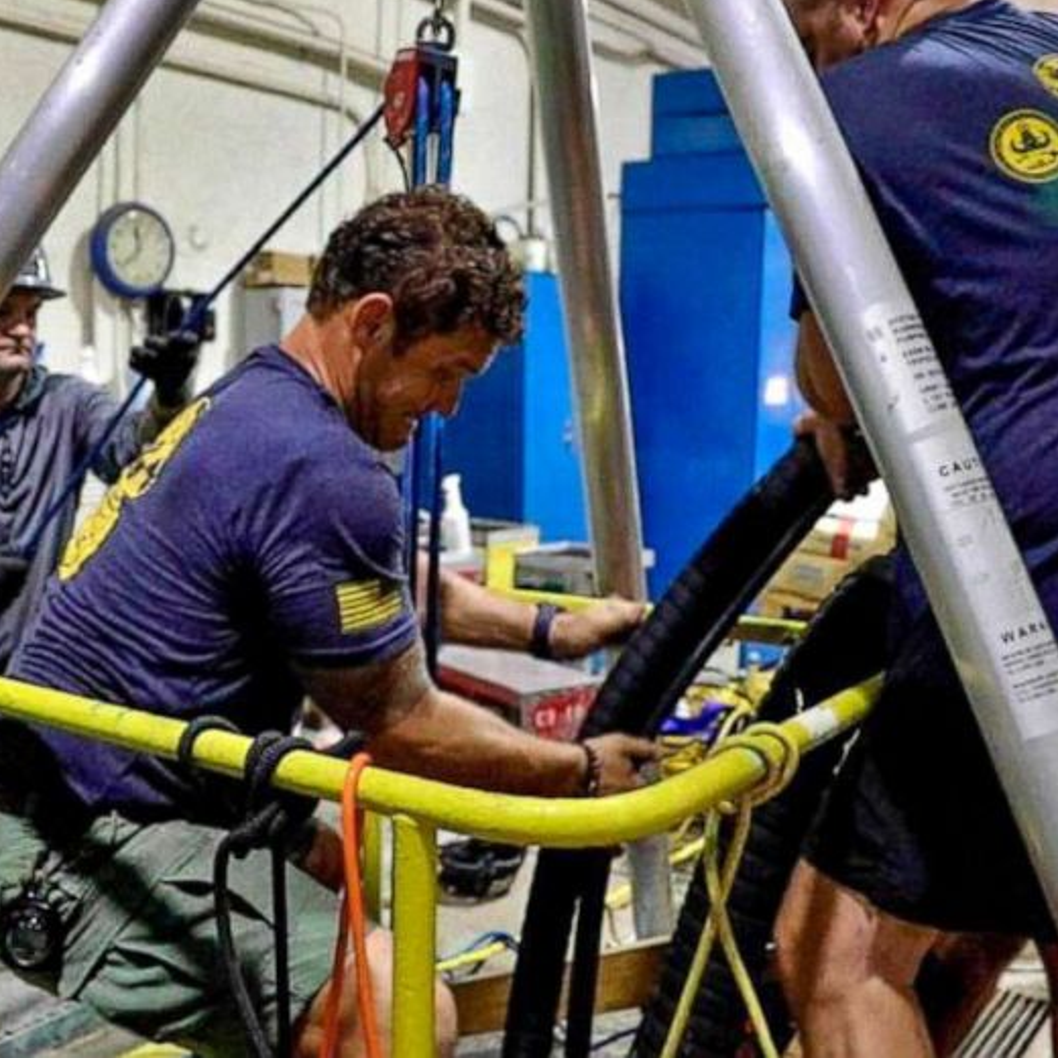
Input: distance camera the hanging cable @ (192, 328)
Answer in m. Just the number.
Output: 2.83
